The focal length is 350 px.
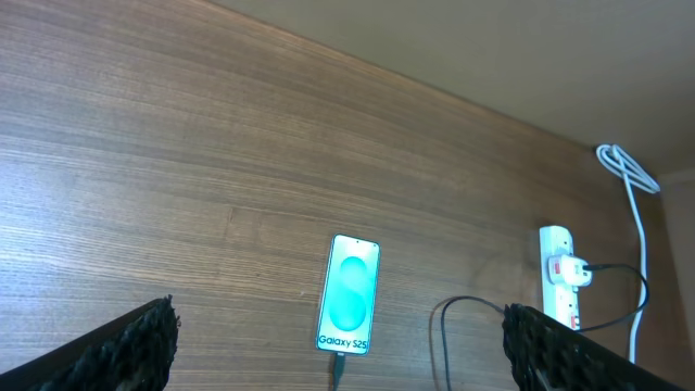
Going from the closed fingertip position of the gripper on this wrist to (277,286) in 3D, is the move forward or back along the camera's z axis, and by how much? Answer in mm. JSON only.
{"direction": "forward", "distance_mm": 337}

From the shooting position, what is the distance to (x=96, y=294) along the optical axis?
1.174 ft

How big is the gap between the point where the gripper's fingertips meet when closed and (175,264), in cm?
35.9

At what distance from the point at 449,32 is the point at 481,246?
0.337 m

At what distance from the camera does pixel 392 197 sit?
0.535m

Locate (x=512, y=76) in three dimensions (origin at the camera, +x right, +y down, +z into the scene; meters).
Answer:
(0.276, -0.202, 0.589)

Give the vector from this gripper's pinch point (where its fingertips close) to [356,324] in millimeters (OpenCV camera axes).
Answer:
(12, 131, 358)

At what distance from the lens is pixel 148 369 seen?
0.083 meters

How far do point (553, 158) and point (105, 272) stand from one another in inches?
30.58

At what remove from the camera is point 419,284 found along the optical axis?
513 millimetres

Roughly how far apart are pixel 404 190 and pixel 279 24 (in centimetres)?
31.4

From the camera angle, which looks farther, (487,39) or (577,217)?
(577,217)

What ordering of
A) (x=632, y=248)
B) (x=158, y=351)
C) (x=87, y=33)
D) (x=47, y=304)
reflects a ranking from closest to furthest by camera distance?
1. (x=158, y=351)
2. (x=47, y=304)
3. (x=87, y=33)
4. (x=632, y=248)

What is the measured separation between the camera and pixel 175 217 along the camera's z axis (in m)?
0.407

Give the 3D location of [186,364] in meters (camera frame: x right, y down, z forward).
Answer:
(-0.173, 0.180, 0.373)

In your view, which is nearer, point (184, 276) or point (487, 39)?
point (184, 276)

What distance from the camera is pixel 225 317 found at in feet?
1.312

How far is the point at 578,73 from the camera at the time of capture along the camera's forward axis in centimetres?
56.3

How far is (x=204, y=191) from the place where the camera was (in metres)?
0.428

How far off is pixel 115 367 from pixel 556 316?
66.0 centimetres

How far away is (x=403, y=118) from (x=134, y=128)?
387 mm

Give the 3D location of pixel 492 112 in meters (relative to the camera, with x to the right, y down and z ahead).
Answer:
(0.279, -0.162, 0.677)

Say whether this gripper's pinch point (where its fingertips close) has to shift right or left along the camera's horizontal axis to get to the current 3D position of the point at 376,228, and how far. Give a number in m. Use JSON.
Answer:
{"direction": "right", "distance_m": 0.041}

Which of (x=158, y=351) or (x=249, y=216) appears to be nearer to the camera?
(x=158, y=351)

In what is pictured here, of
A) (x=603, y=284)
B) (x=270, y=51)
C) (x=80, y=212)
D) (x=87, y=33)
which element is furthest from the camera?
(x=603, y=284)

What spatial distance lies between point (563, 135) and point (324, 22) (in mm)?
556

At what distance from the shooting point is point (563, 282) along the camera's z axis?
1.886ft
